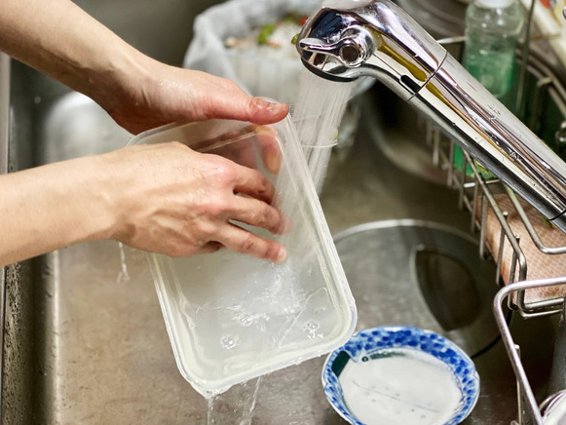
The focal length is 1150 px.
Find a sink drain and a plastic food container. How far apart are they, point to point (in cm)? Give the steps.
Sink drain: at (420, 281), depth ≈ 107.5 cm
Plastic food container: at (250, 290), depth ≈ 88.0 cm
Difference across the image ≈ 14.5 cm
Depth difference = 107.5 − 88.0 = 19.5 cm
Distance = √(difference across the image² + depth difference²) = √(14.5² + 19.5²) = 24.3 cm
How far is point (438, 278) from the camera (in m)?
1.080
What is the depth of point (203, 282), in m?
0.881
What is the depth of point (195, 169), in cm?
80.9
